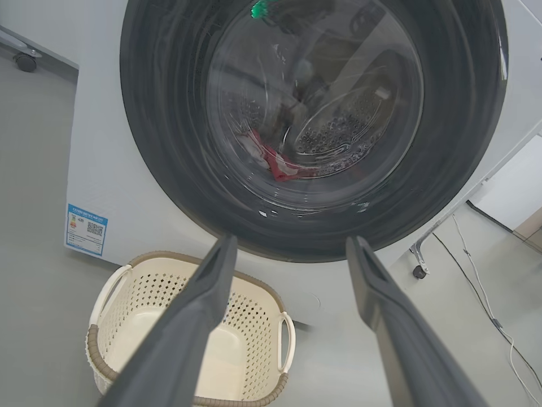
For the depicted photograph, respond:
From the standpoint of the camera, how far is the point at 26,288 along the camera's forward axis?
1.496 ft

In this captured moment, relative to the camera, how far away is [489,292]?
1370 mm

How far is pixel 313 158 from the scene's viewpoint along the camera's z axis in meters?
0.439

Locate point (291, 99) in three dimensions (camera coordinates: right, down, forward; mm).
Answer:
(31, -149, 389)

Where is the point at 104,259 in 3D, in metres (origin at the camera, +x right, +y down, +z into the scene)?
(-0.298, 0.101, 0.516)

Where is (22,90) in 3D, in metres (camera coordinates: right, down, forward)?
(-0.697, -0.319, 0.792)

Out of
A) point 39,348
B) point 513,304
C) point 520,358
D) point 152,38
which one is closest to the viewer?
point 152,38

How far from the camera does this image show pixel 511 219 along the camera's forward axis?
113.92 inches

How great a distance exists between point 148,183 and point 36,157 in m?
0.432

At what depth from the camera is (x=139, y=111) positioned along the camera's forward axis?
1.070 ft

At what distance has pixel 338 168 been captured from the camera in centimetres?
43.7

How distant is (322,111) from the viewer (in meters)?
0.393

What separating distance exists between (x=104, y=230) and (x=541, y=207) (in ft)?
13.538

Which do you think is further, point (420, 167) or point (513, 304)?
point (513, 304)

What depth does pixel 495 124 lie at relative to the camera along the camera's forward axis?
0.299 meters

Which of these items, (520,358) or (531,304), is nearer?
(520,358)

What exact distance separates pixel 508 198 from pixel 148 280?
144.14 inches

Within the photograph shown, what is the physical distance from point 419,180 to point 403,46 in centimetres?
17.2

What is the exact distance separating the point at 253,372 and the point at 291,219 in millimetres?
271

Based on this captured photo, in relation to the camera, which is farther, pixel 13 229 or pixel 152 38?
pixel 13 229

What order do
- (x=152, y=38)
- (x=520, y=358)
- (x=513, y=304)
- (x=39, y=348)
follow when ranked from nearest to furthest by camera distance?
(x=152, y=38) < (x=39, y=348) < (x=520, y=358) < (x=513, y=304)

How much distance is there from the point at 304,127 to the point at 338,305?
14.70 inches

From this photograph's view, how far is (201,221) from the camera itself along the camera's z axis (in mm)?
409
